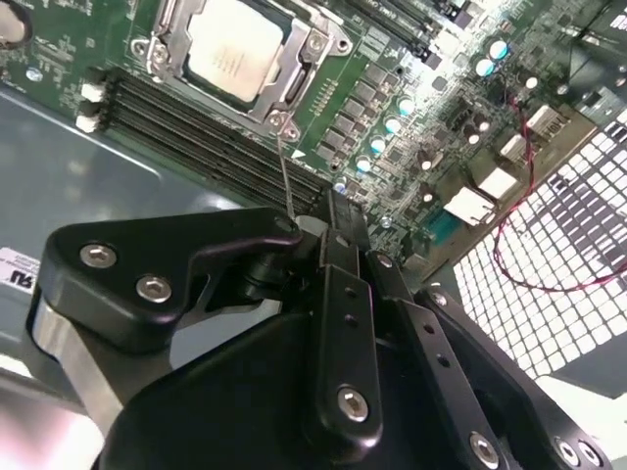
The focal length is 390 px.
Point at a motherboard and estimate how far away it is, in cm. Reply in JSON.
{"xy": [390, 103], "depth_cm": 21.5}
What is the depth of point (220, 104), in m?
0.22
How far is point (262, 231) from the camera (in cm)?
10.4
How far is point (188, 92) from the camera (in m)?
0.22
